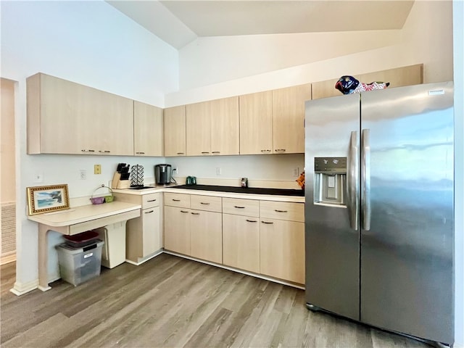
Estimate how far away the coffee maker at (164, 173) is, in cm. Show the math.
Opposite edges: (162, 163), (162, 185)
Actual span ≈ 35.4 cm
Span in the image = 185 − 163 = 22 px
Focal length ≈ 210 px
Distance from the camera = focal length × actual span / span in the image = 210 × 35.4 / 22 = 337.9 cm
